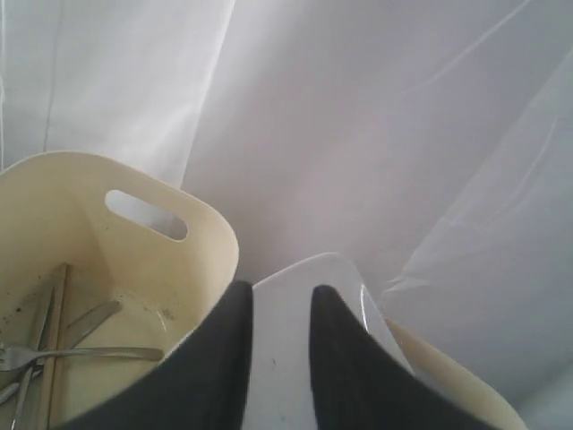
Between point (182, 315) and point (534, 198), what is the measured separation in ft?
1.06

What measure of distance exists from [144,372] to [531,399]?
0.47 m

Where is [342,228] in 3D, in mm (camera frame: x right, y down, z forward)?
(57, 31, 439)

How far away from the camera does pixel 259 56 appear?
1.198 feet

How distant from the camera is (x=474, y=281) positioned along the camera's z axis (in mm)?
444

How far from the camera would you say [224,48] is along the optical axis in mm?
372

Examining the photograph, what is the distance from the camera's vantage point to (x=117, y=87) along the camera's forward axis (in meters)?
0.43

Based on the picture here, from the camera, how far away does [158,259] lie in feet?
1.32

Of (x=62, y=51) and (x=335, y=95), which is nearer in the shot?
(x=335, y=95)

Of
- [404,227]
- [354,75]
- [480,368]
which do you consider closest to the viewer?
[354,75]

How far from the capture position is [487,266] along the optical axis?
430 mm

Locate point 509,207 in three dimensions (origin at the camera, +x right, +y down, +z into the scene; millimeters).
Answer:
(195, 8, 386)

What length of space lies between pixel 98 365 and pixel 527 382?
47.8 cm

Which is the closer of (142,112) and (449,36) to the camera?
(449,36)

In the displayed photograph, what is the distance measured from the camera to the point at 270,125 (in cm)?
39.8

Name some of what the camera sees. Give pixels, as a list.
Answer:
- plate (282,350)

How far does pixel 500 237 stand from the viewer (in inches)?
16.03

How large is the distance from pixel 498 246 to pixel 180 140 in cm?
31.9
